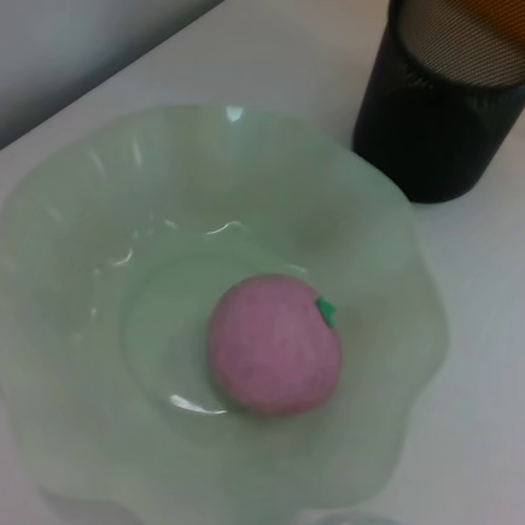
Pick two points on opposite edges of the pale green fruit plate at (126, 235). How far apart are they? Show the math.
Real size ≈ 21.1 cm
Edges: (0, 226), (407, 414)
Size in the image = √((407 - 0)² + (414 - 226)²) = 448 px
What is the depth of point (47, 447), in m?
0.340
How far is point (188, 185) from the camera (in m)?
0.402
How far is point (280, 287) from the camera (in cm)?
34.2
